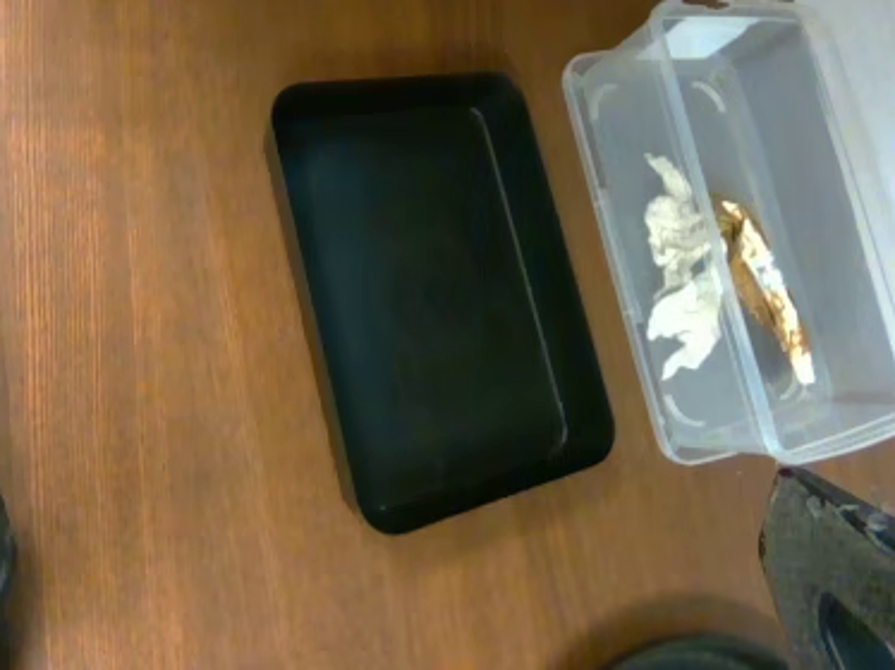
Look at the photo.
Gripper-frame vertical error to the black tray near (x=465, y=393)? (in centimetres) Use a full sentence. The up/down offset of the black tray near (x=465, y=393) from the tool axis, in the gripper frame, is 24.0 centimetres down.
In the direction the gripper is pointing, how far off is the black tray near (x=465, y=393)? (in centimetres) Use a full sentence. In the pointing direction, the distance still to close between the jaws and the black tray near (x=465, y=393) is 34.1 centimetres.
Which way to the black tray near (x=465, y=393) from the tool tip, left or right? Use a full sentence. Aligning the TCP with the black tray near (x=465, y=393) requires a shift to the right.
